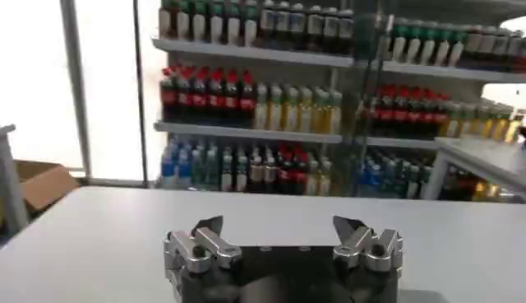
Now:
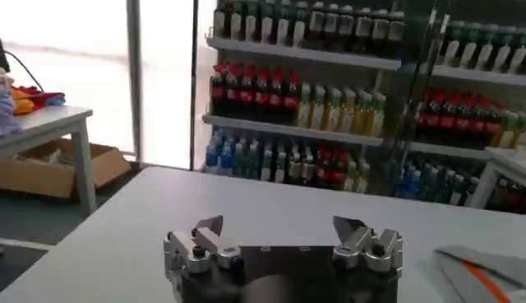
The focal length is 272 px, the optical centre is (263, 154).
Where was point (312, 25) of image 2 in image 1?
[264, 24]
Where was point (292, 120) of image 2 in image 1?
[250, 122]
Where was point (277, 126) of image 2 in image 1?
[235, 129]
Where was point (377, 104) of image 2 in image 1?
[334, 102]
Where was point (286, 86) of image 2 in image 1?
[241, 88]
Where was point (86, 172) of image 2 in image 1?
[13, 194]
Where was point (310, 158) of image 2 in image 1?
[271, 160]
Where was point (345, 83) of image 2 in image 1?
[301, 82]
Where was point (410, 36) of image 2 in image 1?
[359, 34]
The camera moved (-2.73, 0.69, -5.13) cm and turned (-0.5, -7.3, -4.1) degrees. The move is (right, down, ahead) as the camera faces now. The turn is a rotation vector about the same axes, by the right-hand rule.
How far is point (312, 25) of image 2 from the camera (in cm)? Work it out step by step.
Same point in image 1: (264, 24)
Lens distortion: small
Corrected for the turn = (264, 24) rotated by (0.5, 7.3, 4.1) degrees = (308, 21)
Disparity in x = 308 − 312 = -4 px, too small to triangulate
Depth ≈ 121.3 cm
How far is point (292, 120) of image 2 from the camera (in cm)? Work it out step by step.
Same point in image 1: (250, 122)
Lens distortion: small
Corrected for the turn = (250, 122) rotated by (0.5, 7.3, 4.1) degrees = (287, 120)
Disparity in x = 287 − 292 = -5 px, too small to triangulate
Depth ≈ 134.8 cm
